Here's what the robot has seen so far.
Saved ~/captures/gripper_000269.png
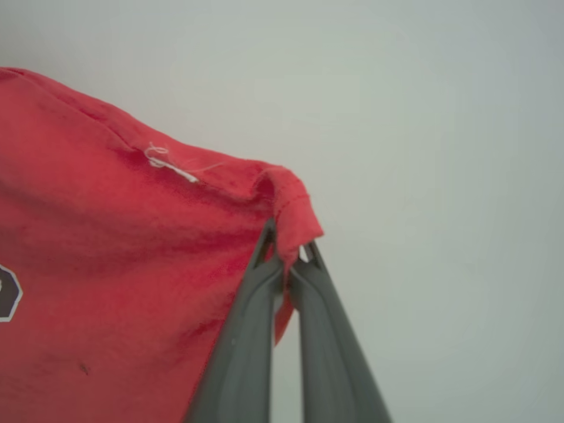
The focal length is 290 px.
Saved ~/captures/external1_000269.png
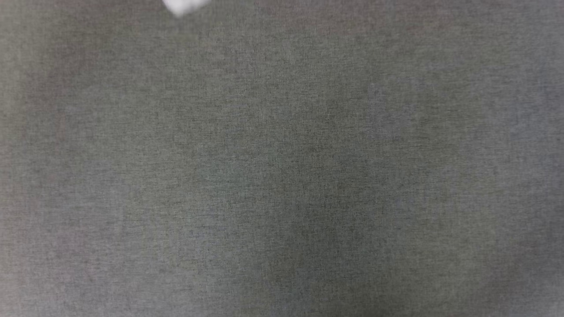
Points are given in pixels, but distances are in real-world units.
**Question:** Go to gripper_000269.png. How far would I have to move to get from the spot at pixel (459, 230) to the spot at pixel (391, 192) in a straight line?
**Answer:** Looks like 7.9 cm.

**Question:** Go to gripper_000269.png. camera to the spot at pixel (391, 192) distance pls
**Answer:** It's about 28.7 cm away.

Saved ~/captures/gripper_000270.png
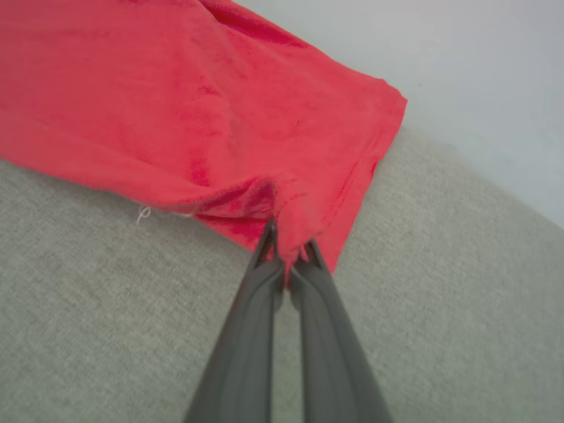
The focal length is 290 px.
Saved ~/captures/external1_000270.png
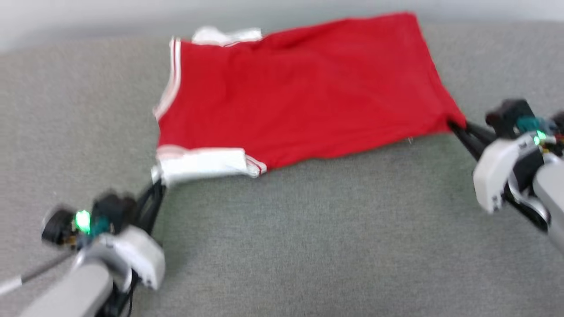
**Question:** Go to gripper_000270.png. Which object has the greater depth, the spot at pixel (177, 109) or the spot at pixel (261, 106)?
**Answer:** The spot at pixel (261, 106) is further.

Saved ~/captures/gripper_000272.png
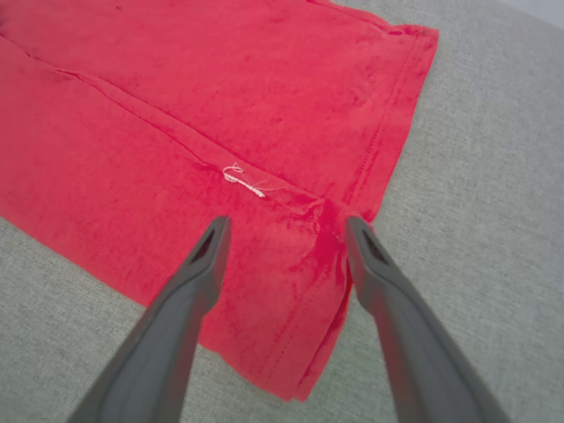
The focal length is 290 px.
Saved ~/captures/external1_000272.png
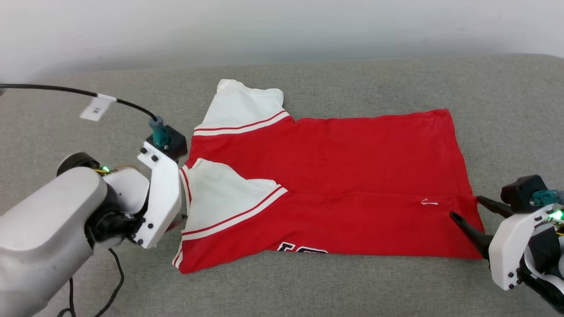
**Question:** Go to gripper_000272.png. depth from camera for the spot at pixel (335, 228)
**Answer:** Estimated at 15.7 cm.

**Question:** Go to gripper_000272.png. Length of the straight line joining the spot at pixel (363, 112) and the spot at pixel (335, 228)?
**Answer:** About 8.1 cm, straight-line.

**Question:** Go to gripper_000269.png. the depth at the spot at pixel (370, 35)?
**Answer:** 26.3 cm.

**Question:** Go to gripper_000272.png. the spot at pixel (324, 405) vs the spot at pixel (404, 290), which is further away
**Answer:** Looks like the spot at pixel (324, 405).

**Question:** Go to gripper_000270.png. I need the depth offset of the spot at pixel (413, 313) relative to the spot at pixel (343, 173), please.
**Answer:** Estimated -3.0 cm.

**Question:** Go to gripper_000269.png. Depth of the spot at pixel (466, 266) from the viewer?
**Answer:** Approximately 29.1 cm.

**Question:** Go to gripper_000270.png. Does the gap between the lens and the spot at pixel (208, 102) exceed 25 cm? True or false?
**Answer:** False.

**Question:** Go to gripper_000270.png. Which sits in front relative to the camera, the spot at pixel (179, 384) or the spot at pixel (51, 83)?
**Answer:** The spot at pixel (179, 384) is nearer the lens.

